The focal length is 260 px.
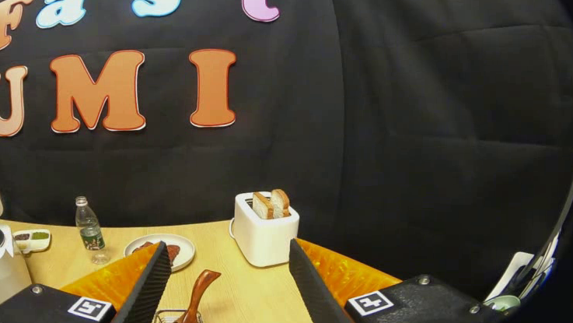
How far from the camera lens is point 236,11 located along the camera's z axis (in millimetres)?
749

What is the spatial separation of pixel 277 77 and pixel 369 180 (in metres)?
0.56

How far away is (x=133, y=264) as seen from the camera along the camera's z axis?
0.10m

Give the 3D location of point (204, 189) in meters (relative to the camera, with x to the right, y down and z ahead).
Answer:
(-0.294, 0.120, 0.858)

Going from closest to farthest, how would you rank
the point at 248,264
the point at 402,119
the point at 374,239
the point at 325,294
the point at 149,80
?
the point at 325,294, the point at 248,264, the point at 149,80, the point at 402,119, the point at 374,239

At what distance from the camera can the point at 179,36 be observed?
0.69m

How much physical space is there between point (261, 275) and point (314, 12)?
3.544 feet

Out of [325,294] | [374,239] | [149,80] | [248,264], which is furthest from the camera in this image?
[374,239]

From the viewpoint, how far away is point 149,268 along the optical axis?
10.2 centimetres

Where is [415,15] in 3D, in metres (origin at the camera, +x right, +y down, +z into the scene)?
(0.494, -0.526, 0.634)

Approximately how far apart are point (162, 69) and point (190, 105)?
175mm

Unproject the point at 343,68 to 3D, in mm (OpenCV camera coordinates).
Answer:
(256, -426, 953)

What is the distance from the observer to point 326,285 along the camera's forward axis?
10.2 cm

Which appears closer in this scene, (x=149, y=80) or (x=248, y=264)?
(x=248, y=264)

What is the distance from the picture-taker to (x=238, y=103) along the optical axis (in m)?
0.83

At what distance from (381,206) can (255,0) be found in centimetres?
99.2

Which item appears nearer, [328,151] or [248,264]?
[248,264]

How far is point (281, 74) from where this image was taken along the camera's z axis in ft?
2.88

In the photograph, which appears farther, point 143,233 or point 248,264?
point 143,233

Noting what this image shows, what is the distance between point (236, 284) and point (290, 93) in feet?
2.43

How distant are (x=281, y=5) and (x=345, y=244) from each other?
1141 millimetres

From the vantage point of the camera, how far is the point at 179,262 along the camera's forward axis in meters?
0.56

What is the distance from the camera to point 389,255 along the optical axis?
801mm
